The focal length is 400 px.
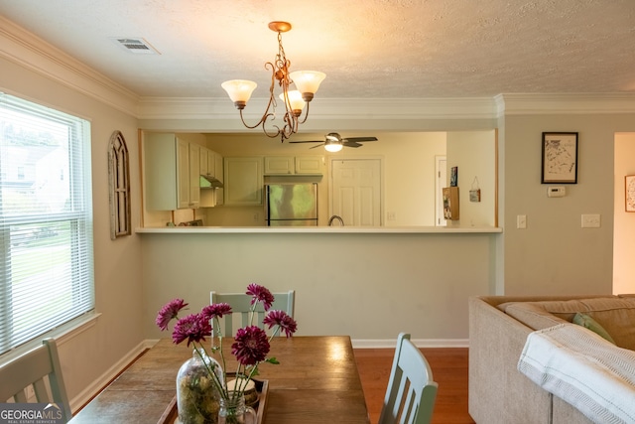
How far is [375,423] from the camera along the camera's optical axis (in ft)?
8.06

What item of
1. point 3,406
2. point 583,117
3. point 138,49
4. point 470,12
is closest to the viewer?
point 3,406

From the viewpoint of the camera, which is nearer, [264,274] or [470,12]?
[470,12]

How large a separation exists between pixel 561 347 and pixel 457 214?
9.75 feet

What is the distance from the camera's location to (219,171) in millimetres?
5645

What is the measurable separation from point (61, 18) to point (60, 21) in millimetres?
42

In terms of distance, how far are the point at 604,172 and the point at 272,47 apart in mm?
3070

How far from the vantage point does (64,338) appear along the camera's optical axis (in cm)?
251

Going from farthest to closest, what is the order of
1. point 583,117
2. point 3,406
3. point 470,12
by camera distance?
point 583,117 → point 470,12 → point 3,406

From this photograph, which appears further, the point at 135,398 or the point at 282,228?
the point at 282,228

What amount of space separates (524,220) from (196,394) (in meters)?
3.27

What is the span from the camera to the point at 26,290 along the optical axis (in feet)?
7.32

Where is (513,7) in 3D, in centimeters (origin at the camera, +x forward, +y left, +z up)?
(183, -89, 93)

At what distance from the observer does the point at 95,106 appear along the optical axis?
9.46ft

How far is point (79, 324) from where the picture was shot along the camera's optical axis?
267 centimetres

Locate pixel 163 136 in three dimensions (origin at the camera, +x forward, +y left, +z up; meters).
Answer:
(3.71, 1.43, 0.70)

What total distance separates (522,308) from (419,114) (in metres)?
2.06

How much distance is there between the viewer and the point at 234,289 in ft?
12.1

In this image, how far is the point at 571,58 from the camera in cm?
251

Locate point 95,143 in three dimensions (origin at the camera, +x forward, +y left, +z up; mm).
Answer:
(2879, 1597, 493)

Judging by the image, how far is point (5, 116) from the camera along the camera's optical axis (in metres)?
2.08

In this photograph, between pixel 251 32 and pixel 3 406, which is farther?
pixel 251 32

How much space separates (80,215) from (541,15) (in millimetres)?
2966
